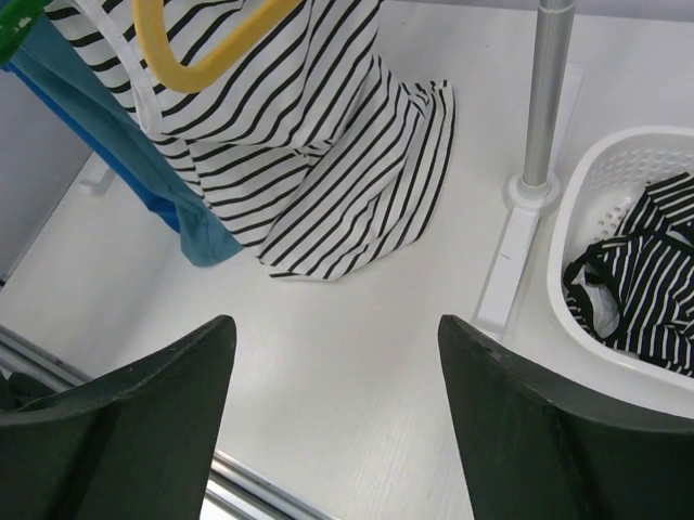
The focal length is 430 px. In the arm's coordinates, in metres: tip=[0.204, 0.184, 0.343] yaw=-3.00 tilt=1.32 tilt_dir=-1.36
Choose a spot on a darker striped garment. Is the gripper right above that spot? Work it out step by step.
Darker striped garment: pixel (640, 288)
Where the gripper would land: (419, 413)
Offset right in the image ≈ 0.220 m
Offset up in the image ≈ 0.102 m
Image right, in the arm's axes = (cos(yaw), sin(yaw)) = (cos(-3.00), sin(-3.00)) = (-0.990, -0.141)
Image up, in the arm's axes = (-sin(yaw), cos(yaw)) = (0.141, -0.990)
Move = offset right × image right + offset up × image up = 0.220 × (-0.990, -0.141) + 0.102 × (0.141, -0.990) = (-0.203, -0.132) m
Goal = tip + move = (0.204, 0.184) + (-0.203, -0.132) = (0.001, 0.052) m
Length of the move = √((-0.203)² + (-0.132)²) = 0.242 m
Lined up (within 0.02 m)? 0.242 ≥ 0.02, so no
